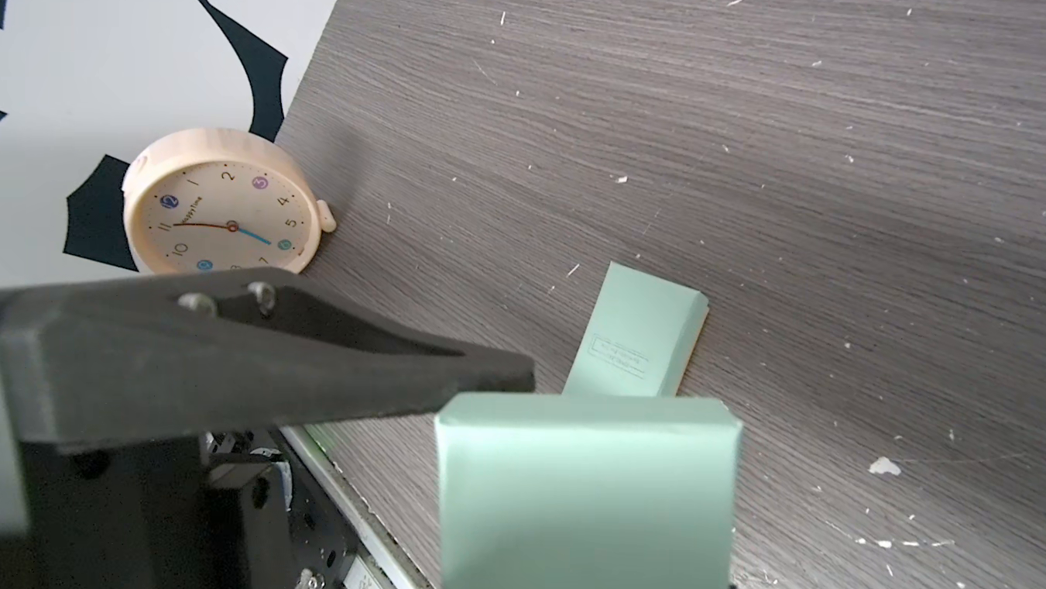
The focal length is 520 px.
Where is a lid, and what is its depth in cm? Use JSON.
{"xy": [583, 497], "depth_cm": 8.1}
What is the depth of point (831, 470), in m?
0.23
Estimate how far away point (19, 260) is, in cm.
47.5
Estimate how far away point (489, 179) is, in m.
0.38
